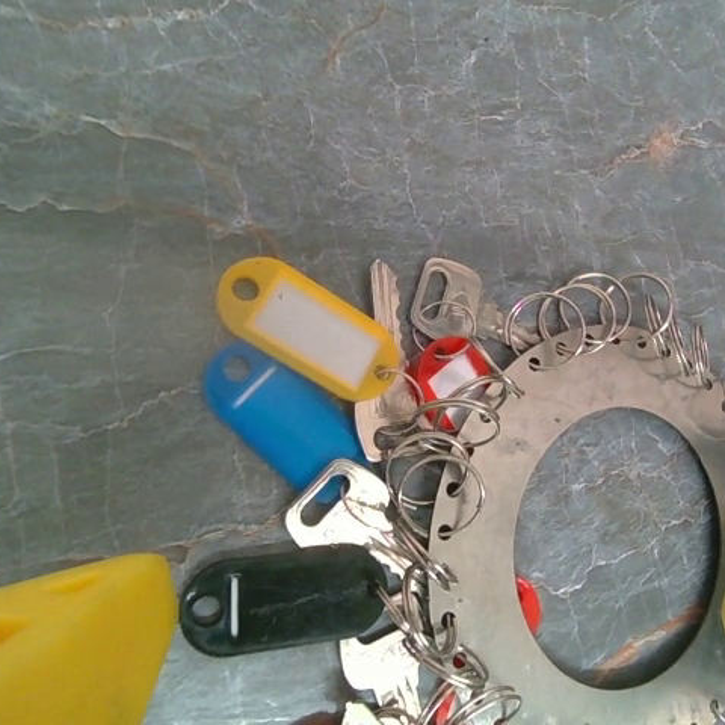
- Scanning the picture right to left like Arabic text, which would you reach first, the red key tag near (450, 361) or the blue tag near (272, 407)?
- The red key tag.
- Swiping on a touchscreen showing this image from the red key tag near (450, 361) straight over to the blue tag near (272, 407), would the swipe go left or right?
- Left.
